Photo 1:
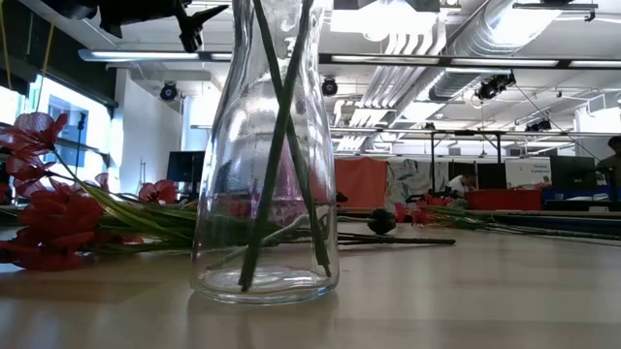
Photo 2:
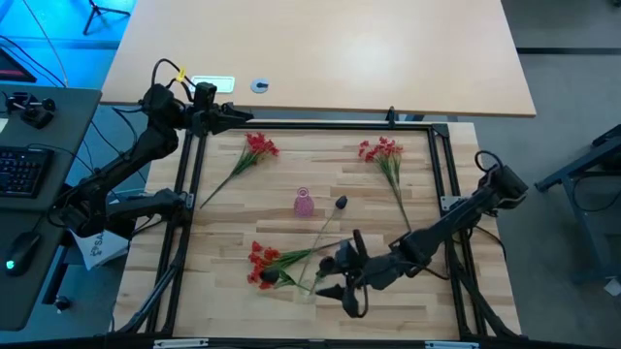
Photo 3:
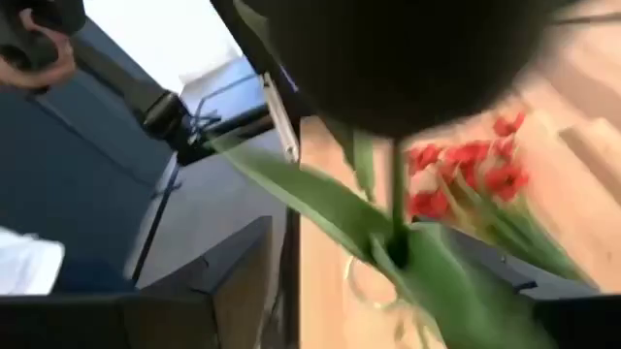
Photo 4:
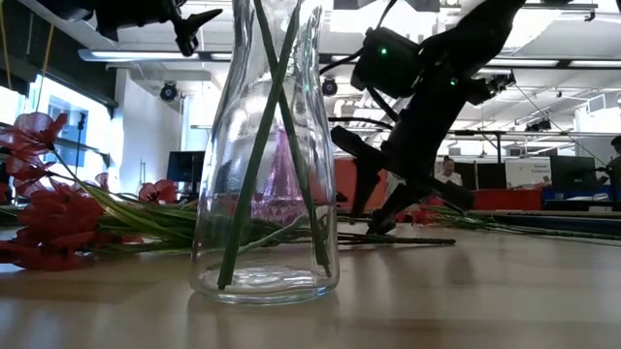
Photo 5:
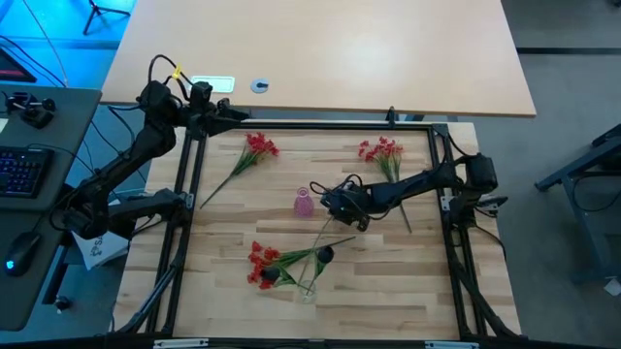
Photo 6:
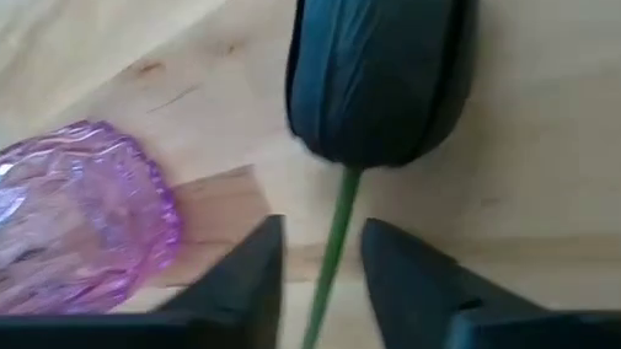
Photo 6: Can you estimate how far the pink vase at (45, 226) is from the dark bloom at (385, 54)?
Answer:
around 12.2 cm
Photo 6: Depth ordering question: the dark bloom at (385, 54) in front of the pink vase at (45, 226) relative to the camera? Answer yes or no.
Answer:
yes
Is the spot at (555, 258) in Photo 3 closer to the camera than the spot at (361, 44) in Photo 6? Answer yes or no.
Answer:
no
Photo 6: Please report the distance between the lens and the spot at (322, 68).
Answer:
around 6.9 cm
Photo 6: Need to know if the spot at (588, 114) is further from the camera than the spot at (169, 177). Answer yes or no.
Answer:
no
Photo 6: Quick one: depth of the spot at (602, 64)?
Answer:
around 7.5 cm
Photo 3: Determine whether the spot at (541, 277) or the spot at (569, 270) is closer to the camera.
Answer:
the spot at (541, 277)
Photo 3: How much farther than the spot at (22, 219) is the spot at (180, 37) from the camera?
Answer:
around 149.9 cm
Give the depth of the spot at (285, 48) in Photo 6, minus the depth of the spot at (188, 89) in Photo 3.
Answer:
-320.5 cm
